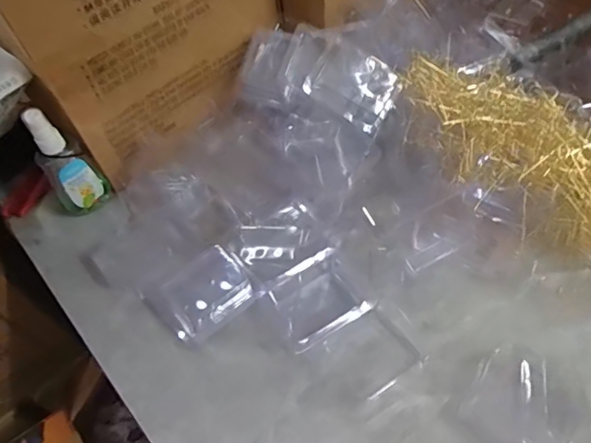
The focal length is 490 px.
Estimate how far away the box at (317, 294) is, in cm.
45.2
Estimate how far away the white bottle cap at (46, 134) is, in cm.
46.1
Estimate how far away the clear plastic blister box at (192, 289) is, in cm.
45.6
